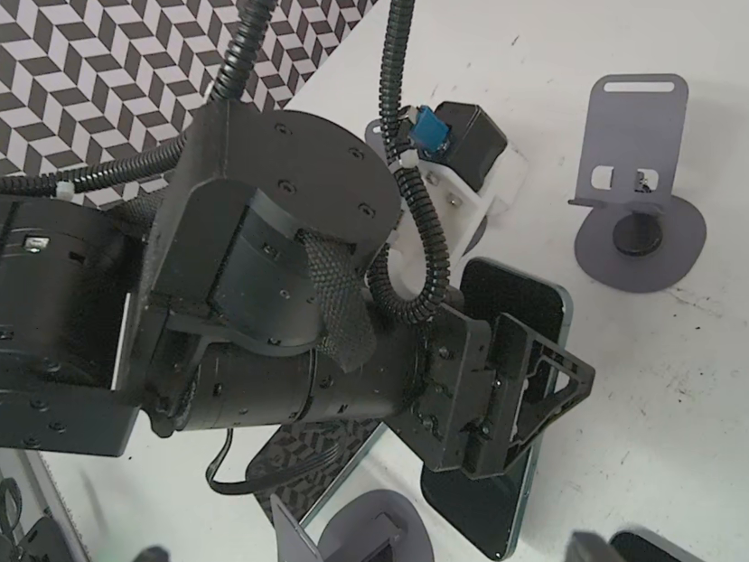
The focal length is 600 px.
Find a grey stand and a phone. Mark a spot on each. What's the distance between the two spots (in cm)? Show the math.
Grey stand: at (662, 248), depth ~ 42.6 cm
Phone: at (482, 508), depth ~ 34.0 cm
Gap across the image ~ 20.0 cm
Depth gap = 42.6 - 34.0 = 8.6 cm
Total distance = sqrt(gap across the image**2 + depth gap**2) = sqrt(20.0**2 + 8.6**2) = 21.8 cm
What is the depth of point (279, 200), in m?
0.176
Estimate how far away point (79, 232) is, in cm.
22.0
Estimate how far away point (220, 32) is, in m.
0.747
